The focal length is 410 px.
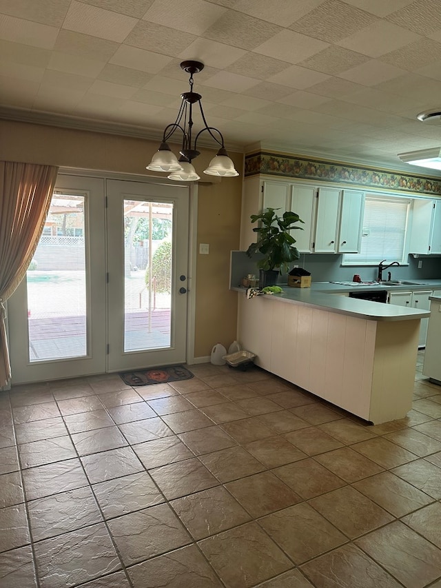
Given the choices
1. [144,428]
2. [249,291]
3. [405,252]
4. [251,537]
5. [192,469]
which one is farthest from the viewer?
[405,252]

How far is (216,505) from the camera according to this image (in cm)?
230

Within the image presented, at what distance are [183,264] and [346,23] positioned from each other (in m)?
2.97

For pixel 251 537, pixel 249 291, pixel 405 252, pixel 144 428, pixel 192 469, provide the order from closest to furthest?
pixel 251 537 < pixel 192 469 < pixel 144 428 < pixel 249 291 < pixel 405 252

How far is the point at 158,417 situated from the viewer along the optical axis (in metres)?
3.38

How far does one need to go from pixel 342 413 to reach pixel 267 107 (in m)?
2.64

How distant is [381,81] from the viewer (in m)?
2.66

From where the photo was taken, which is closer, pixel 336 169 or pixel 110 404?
pixel 110 404

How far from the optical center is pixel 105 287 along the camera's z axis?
4203 millimetres

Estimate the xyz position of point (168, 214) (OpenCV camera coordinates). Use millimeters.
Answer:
(-562, -863, 4430)

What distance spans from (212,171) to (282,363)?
7.83 feet

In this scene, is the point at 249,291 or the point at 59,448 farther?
the point at 249,291

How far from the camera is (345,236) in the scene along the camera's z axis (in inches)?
205

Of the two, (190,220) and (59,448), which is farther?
(190,220)

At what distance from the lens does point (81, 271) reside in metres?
4.07

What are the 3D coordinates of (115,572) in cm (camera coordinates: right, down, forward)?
(-47, 124, 182)

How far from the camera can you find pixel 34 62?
99.3 inches

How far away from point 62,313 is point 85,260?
572mm

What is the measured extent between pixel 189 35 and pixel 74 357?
3.13 metres

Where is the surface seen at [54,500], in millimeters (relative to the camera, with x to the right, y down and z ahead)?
(-938, 1161, 2312)

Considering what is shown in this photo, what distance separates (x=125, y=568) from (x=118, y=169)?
10.8 ft

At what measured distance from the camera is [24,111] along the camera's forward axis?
348cm

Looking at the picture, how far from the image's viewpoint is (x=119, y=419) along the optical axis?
3.34 metres
